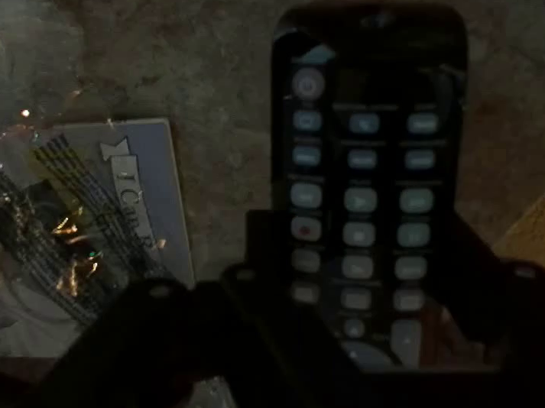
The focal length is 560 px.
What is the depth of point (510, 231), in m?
0.276
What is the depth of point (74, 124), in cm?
28.4
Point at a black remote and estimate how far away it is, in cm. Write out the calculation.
Position in the image: (369, 59)
Edge pixels: (272, 187), (454, 187)
Apparent size = 454 - 272 = 182 px
Real size ≈ 4.6 cm
Depth = focal length * real size / apparent size = 560 * 4.6 / 182 = 14.2 cm
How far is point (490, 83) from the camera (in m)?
0.250
